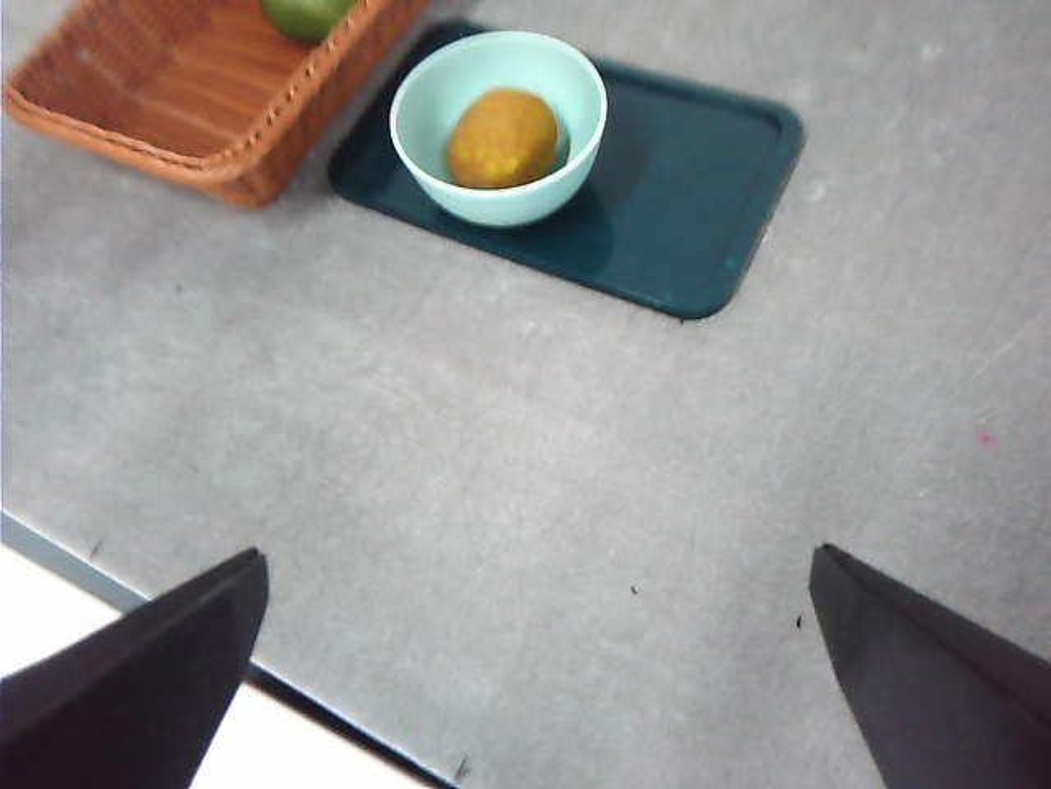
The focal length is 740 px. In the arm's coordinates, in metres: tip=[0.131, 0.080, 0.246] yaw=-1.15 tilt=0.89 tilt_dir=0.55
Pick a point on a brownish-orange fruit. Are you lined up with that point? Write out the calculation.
Brownish-orange fruit: pixel (504, 138)
Where the gripper would land if lowered vertically: (617, 721)
Error right in the picture: about -0.047 m
Error up in the picture: about 0.292 m
Picture right, in the arm's axes = (cos(yaw), sin(yaw)) = (cos(-1.15), sin(-1.15)) = (0.408, -0.913)
Picture up, in the arm's axes = (-sin(yaw), cos(yaw)) = (0.913, 0.408)
Move = error right * picture right + error up * picture up = -0.047 * (0.408, -0.913) + 0.292 * (0.913, 0.408) = (0.247, 0.162) m
Target = tip + move = (0.131, 0.080) + (0.247, 0.162) = (0.378, 0.242) m
Distance to move = sqrt(0.247^2 + 0.162^2) = 0.295 m
Lined up (within 0.02 m)? 0.295 >= 0.02, so no
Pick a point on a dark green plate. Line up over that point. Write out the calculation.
Dark green plate: pixel (662, 229)
Where the gripper would land if lowered vertically: (617, 721)
Error right in the picture: about 0.038 m
Error up in the picture: about 0.263 m
Picture right, in the arm's axes = (cos(yaw), sin(yaw)) = (cos(-1.15), sin(-1.15)) = (0.408, -0.913)
Picture up, in the arm's axes = (-sin(yaw), cos(yaw)) = (0.913, 0.408)
Move = error right * picture right + error up * picture up = 0.038 * (0.408, -0.913) + 0.263 * (0.913, 0.408) = (0.256, 0.073) m
Target = tip + move = (0.131, 0.080) + (0.256, 0.073) = (0.387, 0.153) m
Distance to move = sqrt(0.256^2 + 0.073^2) = 0.266 m
Lined up already (within 0.02 m)? 0.266 >= 0.02, so no
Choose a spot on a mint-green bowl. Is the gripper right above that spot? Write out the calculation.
Mint-green bowl: pixel (537, 64)
Where the gripper would land if lowered vertically: (617, 721)
Error right in the picture: about -0.029 m
Error up in the picture: about 0.351 m
Picture right, in the arm's axes = (cos(yaw), sin(yaw)) = (cos(-1.15), sin(-1.15)) = (0.408, -0.913)
Picture up, in the arm's axes = (-sin(yaw), cos(yaw)) = (0.913, 0.408)
Move = error right * picture right + error up * picture up = -0.029 * (0.408, -0.913) + 0.351 * (0.913, 0.408) = (0.309, 0.170) m
Target = tip + move = (0.131, 0.080) + (0.309, 0.170) = (0.440, 0.250) m
Distance to move = sqrt(0.309^2 + 0.170^2) = 0.353 m
Lined up (within 0.02 m)? 0.353 >= 0.02, so no
